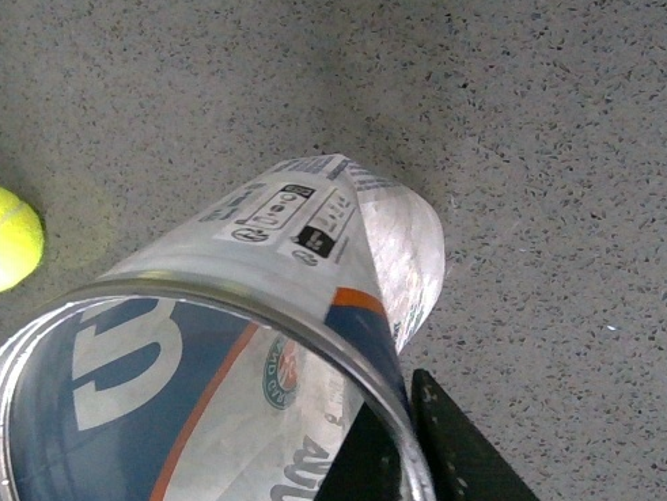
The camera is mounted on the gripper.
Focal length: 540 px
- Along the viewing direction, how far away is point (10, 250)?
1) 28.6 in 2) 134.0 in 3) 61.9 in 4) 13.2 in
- 4)
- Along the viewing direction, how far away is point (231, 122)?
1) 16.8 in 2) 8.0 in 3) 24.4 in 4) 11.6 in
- 4)
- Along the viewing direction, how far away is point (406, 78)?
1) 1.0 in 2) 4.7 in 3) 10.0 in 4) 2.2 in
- 3)
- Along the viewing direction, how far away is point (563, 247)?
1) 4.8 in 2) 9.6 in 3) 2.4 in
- 2)
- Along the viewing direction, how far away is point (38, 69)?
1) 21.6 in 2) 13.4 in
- 2)
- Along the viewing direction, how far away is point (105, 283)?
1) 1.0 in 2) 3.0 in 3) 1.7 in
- 2)
